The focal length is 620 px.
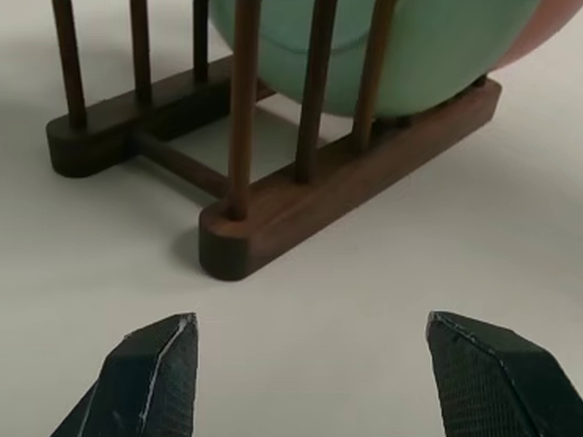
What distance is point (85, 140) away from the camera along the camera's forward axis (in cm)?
26.8

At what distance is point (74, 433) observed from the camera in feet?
0.218

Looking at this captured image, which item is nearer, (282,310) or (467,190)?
(282,310)

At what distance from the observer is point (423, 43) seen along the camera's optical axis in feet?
0.827

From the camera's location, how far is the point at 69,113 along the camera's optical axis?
0.895 ft

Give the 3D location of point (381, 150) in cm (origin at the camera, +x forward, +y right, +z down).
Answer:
(28.0, 3.9, -2.9)

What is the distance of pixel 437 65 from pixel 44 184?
0.170 m

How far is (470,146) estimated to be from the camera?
1.079ft

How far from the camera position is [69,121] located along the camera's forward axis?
0.899 ft

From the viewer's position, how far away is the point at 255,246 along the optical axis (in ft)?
0.739

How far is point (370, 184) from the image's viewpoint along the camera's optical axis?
276 millimetres

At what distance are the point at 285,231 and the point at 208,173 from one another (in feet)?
0.153

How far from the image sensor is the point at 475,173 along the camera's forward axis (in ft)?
1.004

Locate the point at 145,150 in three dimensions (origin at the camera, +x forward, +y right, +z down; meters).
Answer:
(0.277, -0.065, -0.030)

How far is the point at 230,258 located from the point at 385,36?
106 millimetres

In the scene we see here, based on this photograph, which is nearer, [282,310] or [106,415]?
[106,415]

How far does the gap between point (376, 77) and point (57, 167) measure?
14.1 cm

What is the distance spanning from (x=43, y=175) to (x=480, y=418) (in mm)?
232

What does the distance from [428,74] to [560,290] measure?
0.100 m

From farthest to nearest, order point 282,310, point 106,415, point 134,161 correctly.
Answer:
point 134,161 → point 282,310 → point 106,415

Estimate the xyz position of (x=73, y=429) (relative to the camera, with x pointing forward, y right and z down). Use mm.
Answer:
(67, -25, 24)

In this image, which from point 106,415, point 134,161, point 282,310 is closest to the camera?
point 106,415
